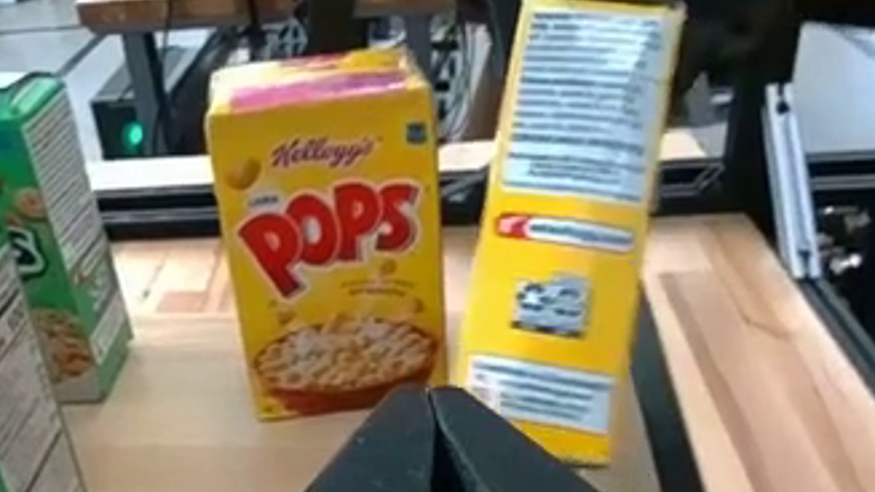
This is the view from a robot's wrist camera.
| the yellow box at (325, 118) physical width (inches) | 3 |
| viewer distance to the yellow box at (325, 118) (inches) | 10 |
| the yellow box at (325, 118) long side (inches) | 5 |
